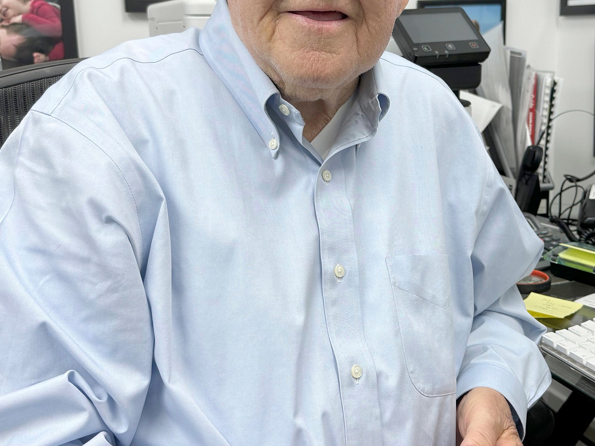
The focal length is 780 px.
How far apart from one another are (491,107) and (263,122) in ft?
3.49

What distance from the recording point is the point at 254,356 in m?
0.85

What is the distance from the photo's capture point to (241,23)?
3.07 ft

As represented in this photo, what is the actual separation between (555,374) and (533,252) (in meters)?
0.19

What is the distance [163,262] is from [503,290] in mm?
538

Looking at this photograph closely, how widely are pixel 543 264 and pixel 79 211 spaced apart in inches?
41.3

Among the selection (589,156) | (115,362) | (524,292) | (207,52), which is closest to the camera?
(115,362)

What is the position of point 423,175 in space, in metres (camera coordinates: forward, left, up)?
(1.03, -0.17, 0.06)

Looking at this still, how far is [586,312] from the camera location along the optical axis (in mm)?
1315

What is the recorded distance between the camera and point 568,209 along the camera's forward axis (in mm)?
2187

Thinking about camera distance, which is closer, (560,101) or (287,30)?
(287,30)

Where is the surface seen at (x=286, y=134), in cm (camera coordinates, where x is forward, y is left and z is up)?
(94, 1, 11)

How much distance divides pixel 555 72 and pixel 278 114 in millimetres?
1756

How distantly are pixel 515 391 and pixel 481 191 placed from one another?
0.92ft

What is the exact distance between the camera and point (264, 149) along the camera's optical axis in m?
0.92

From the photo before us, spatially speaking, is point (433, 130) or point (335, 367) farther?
point (433, 130)

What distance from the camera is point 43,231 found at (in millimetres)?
793

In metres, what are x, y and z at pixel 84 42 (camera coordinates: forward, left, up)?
(2.08, 0.54, 0.47)

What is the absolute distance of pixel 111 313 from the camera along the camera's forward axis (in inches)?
31.5

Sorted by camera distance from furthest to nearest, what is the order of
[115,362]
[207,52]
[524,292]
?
[524,292], [207,52], [115,362]

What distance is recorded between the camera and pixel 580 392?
3.55 feet

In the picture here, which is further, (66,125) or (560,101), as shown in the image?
(560,101)

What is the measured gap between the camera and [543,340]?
46.6 inches
